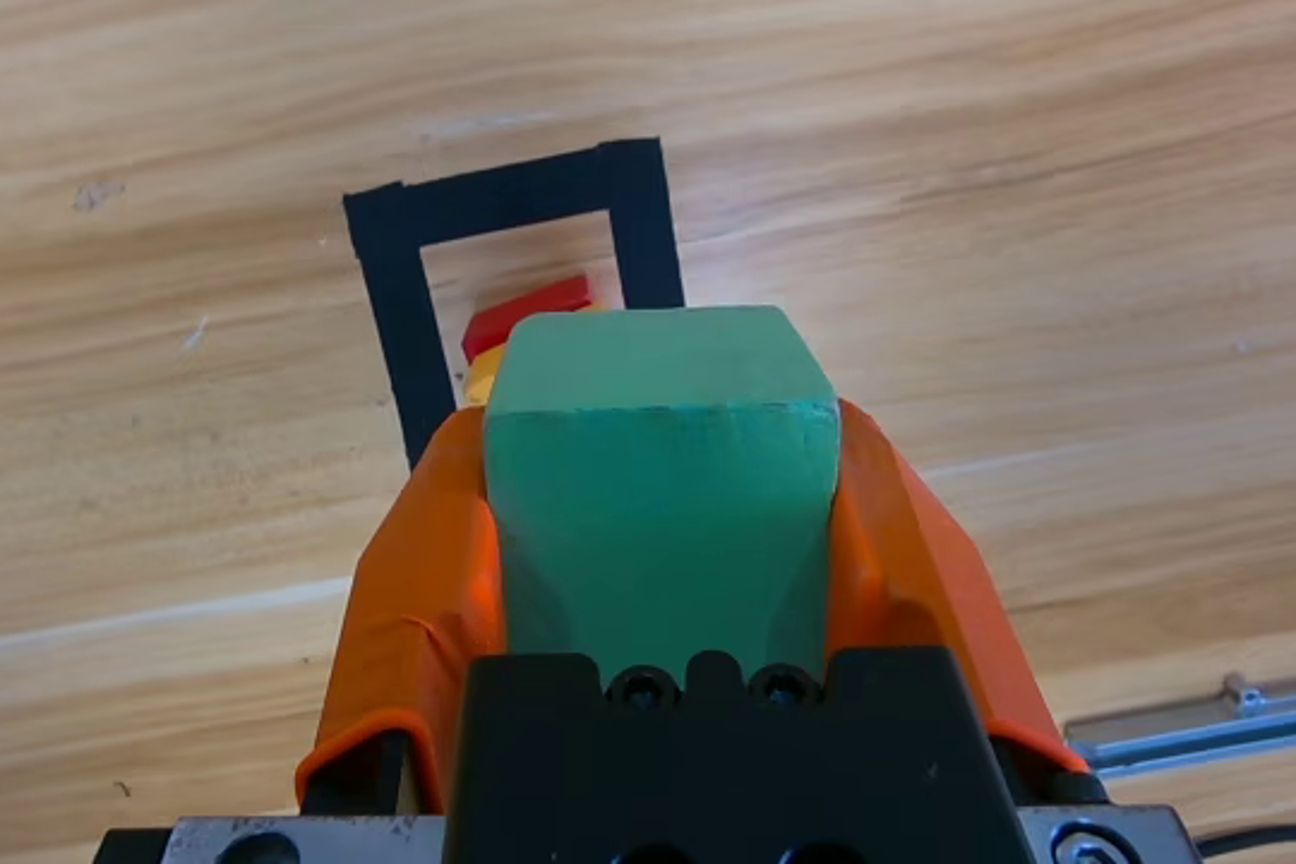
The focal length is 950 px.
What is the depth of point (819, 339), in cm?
31.9
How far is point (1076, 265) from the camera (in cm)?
31.4
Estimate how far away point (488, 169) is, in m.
0.30
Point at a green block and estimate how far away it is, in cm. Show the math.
Position in the image: (658, 440)
Edge pixels: (490, 494), (831, 494)
Size in the image = 831 - 490 = 341 px
Actual size ≈ 4.0 cm
Depth = focal length · actual size / size in the image = 950 · 4.0 / 341 = 11.1 cm
